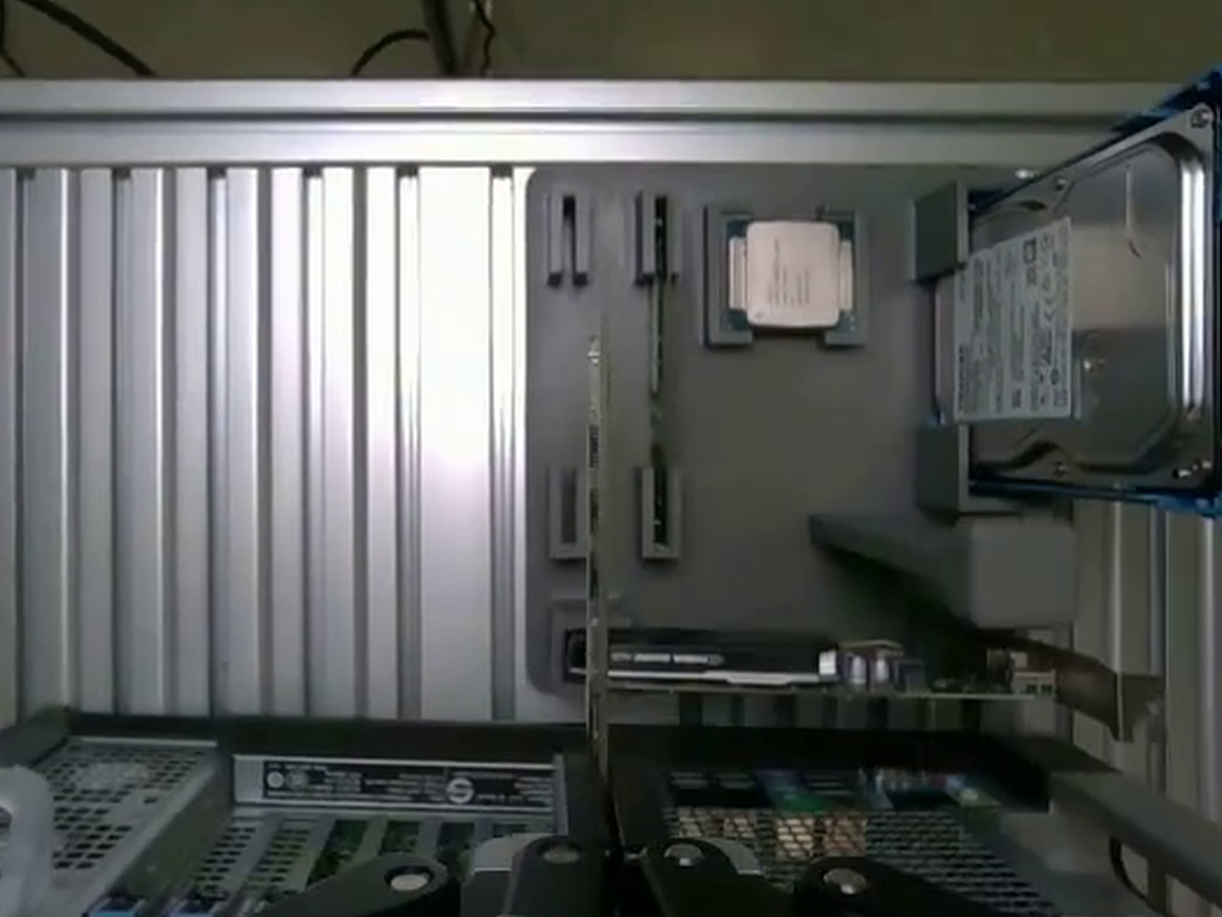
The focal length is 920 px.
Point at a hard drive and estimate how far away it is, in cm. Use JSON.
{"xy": [1102, 317], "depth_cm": 26.5}
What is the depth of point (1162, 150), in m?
0.24
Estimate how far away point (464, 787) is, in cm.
36.8
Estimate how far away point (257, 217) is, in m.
0.38
